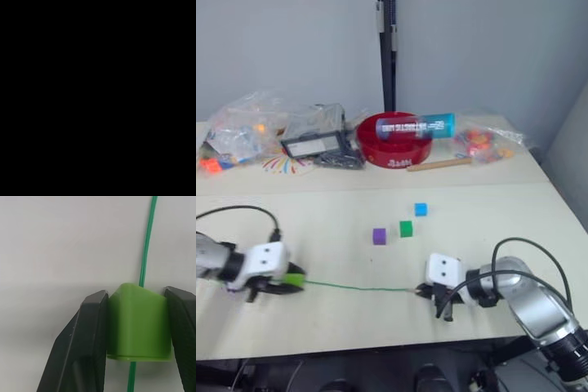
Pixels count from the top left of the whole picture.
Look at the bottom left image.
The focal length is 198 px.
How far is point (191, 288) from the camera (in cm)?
10.4
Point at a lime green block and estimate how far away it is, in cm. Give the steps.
Location: (138, 322)
Edge pixels: (139, 286), (139, 361)
Span in pixels = 361 − 286 = 75 px
Physical span ≈ 3.0 cm
Depth = focal length × physical span ÷ span in pixels = 198 × 3.0 ÷ 75 = 7.9 cm
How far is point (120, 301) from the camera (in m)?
0.083
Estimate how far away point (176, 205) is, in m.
0.110
